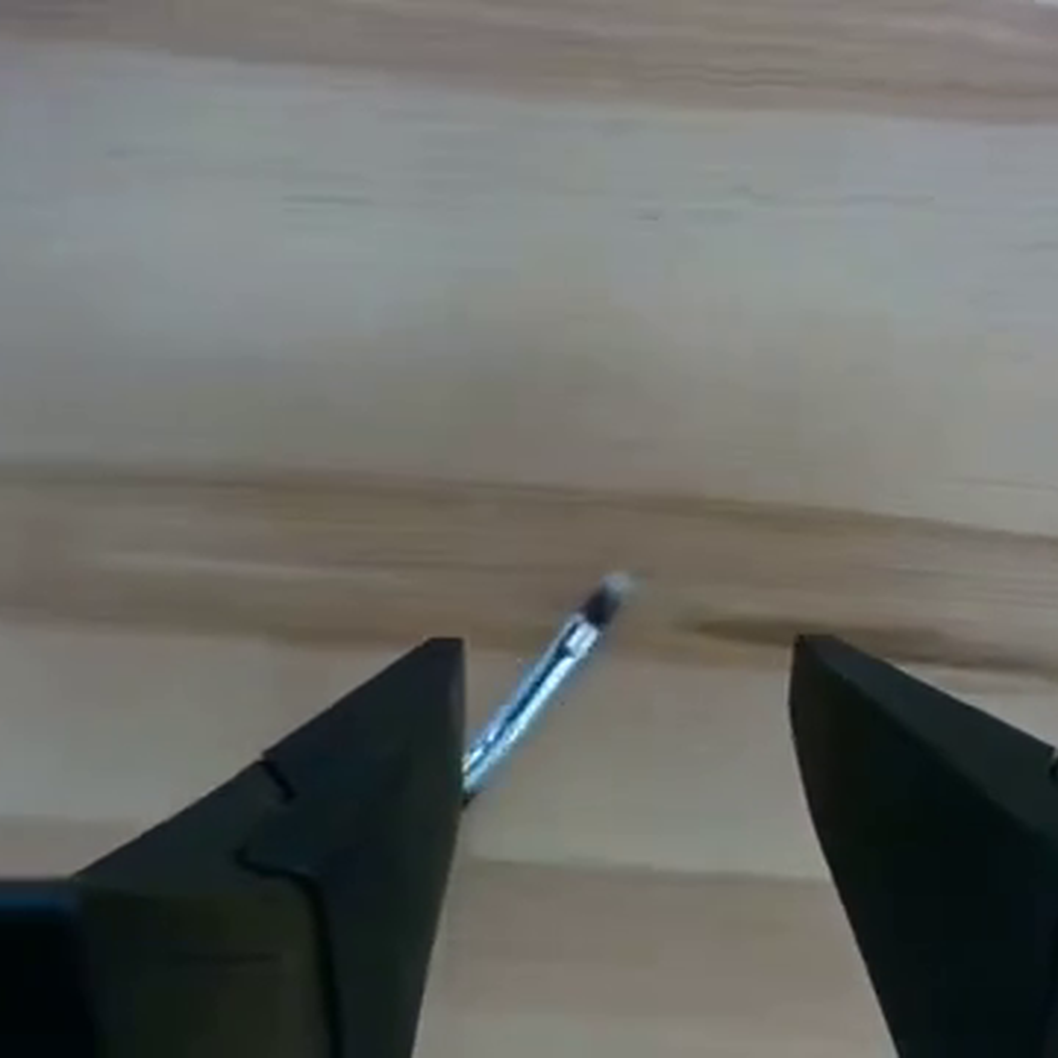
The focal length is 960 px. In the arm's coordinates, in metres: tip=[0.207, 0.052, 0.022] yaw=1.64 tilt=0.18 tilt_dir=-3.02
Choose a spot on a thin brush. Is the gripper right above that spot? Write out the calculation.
Thin brush: pixel (542, 683)
Where the gripper would land: (631, 603)
Offset right in the image ≈ -0.013 m
Offset up in the image ≈ -0.013 m
Image right, in the arm's axes = (cos(yaw), sin(yaw)) = (cos(1.64), sin(1.64)) = (-0.069, 0.998)
Image up, in the arm's axes = (-sin(yaw), cos(yaw)) = (-0.998, -0.069)
Move = offset right * image right + offset up * image up = -0.013 * (-0.069, 0.998) + (-0.013) * (-0.998, -0.069) = (0.014, -0.012) m
New position = tip + move = (0.207, 0.052) + (0.014, -0.012) = (0.221, 0.040) m
Length of the move = sqrt(0.014^2 + (-0.012)^2) = 0.018 m
Lined up (within 0.02 m)? 0.018 < 0.02, so yes
